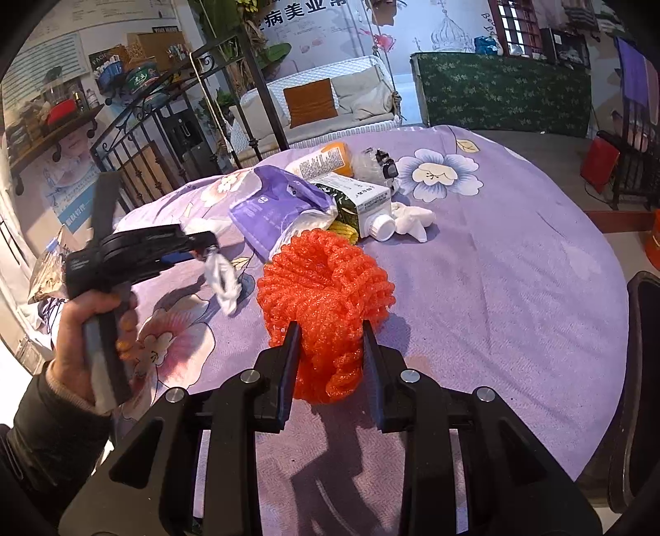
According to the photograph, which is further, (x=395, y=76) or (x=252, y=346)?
(x=395, y=76)

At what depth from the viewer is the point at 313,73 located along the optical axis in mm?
1516

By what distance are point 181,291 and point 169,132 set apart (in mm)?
1611

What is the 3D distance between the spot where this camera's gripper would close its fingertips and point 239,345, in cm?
11.4

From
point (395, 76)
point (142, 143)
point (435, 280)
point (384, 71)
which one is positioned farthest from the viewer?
point (395, 76)

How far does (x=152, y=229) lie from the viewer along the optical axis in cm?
19.0

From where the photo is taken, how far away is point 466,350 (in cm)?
14.6

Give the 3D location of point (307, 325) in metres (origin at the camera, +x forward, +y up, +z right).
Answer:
(0.105, -0.024, -0.010)

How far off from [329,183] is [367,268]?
20.4cm

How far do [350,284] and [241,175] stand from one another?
1.713 ft

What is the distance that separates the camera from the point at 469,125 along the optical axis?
1757 millimetres

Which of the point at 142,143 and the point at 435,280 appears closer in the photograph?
the point at 435,280

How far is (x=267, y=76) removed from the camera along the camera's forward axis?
82.98 inches

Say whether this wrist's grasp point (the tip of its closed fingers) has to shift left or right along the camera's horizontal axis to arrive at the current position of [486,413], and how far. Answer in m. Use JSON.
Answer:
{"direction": "right", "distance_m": 0.043}

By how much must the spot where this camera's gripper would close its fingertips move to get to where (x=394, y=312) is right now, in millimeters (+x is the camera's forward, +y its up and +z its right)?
(59, 2, 46)

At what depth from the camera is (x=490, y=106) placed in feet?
5.144

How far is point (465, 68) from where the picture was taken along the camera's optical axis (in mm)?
1407

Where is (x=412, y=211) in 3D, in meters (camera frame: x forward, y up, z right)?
(0.254, 0.059, 0.084)

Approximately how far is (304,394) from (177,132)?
1935mm

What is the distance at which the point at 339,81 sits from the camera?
59.32 inches

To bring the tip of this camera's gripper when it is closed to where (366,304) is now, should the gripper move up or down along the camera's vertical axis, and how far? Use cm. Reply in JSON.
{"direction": "up", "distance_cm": 2.0}

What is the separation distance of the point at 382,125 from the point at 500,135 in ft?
4.118

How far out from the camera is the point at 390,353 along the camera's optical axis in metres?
0.090

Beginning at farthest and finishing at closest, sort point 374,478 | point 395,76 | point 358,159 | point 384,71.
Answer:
point 395,76 → point 384,71 → point 358,159 → point 374,478

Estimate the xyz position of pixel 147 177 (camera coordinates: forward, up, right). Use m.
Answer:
(1.157, 0.541, -1.100)

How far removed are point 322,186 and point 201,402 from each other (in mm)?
274

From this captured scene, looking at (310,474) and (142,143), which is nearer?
(310,474)
